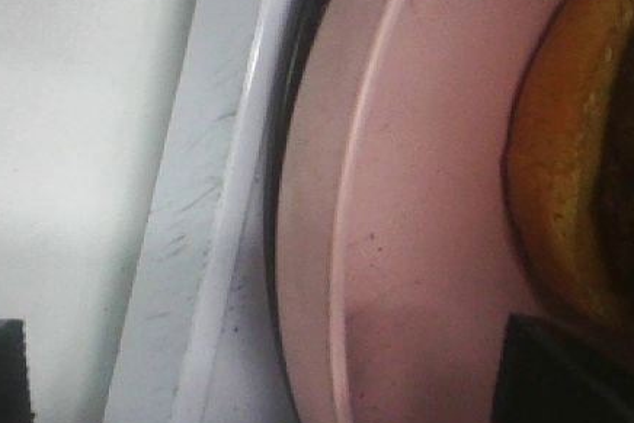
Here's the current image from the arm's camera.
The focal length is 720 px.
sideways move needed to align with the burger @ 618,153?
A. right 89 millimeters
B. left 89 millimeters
A
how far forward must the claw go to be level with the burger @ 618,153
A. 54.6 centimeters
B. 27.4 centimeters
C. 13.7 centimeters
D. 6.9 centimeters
D
